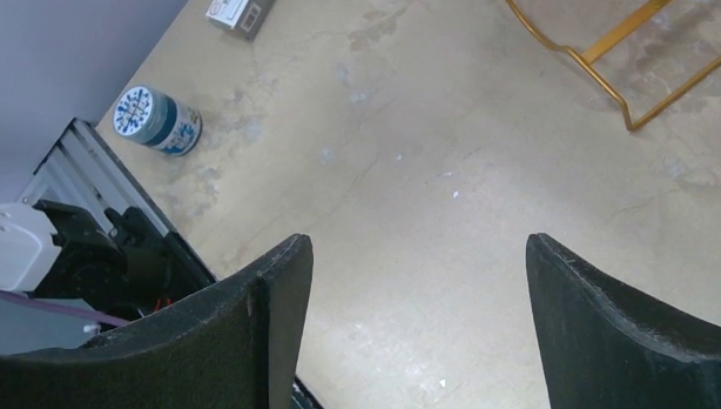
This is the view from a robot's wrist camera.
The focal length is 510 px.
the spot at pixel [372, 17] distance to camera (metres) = 0.555
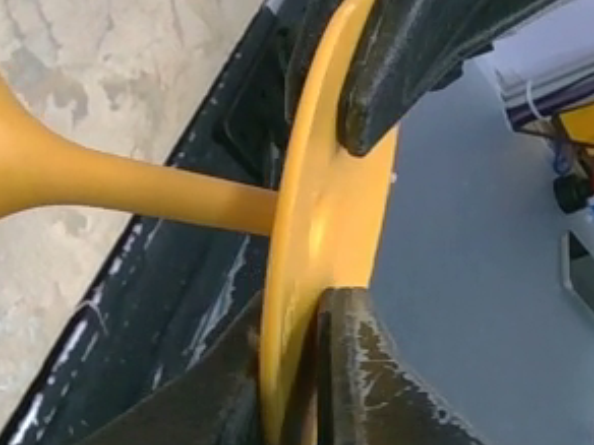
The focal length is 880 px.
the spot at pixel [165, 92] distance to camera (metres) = 0.499
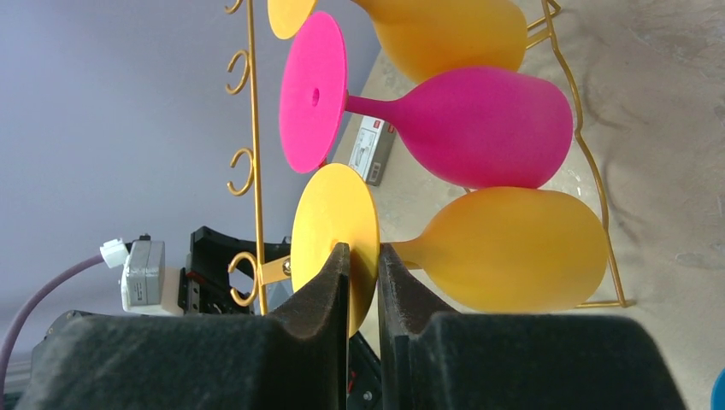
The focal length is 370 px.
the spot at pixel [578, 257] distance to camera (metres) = 0.214
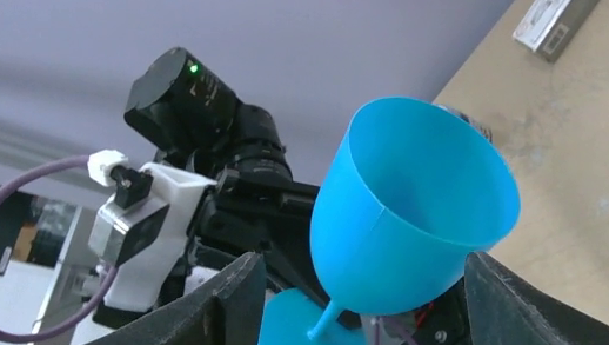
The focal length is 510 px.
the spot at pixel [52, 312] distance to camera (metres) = 1.151
